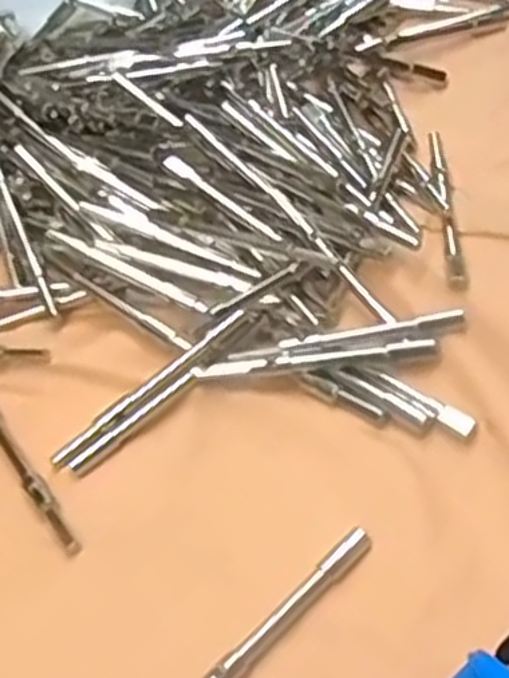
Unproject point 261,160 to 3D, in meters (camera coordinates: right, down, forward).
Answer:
(0.004, -0.099, 0.501)

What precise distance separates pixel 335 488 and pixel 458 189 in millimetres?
193

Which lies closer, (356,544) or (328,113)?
(356,544)

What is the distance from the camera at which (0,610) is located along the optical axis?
0.397m

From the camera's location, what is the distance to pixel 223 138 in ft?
1.670

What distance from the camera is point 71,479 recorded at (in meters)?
0.428

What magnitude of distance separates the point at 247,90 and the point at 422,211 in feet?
0.459

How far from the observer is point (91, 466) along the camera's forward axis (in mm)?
427

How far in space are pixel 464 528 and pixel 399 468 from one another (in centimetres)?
3.9

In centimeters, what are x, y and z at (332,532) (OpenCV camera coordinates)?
(3.3, 8.0, 38.4)

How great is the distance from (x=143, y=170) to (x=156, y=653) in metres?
0.259

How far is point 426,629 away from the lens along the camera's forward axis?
13.77 inches

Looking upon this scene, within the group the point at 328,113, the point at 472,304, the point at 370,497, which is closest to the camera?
the point at 370,497

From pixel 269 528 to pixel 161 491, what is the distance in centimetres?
5.4

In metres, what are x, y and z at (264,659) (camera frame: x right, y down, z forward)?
(0.004, 0.120, 0.354)

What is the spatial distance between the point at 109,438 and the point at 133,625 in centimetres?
9.0

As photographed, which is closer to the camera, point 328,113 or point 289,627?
point 289,627

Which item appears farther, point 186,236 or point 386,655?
point 186,236

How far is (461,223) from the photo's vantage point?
479 mm

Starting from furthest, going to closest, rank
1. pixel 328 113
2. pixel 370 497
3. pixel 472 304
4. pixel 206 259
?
pixel 328 113 > pixel 206 259 > pixel 472 304 > pixel 370 497

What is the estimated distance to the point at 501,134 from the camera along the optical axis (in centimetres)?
51.3

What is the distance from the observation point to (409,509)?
38.3 cm

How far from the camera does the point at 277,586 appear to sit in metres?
0.374
